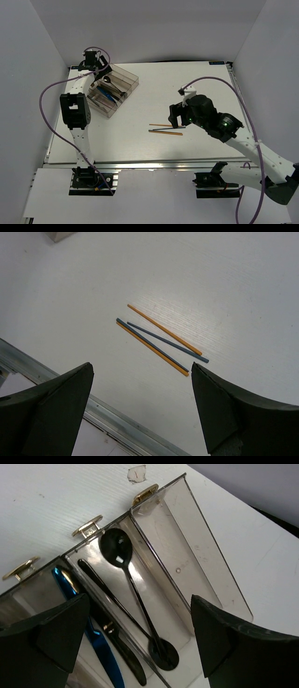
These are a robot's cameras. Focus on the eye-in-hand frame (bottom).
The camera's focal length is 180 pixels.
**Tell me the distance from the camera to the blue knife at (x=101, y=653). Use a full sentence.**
The scene depth at the blue knife at (x=101, y=653) is 251mm.

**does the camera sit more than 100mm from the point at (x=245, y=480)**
Yes

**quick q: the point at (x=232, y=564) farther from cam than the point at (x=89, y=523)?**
Yes

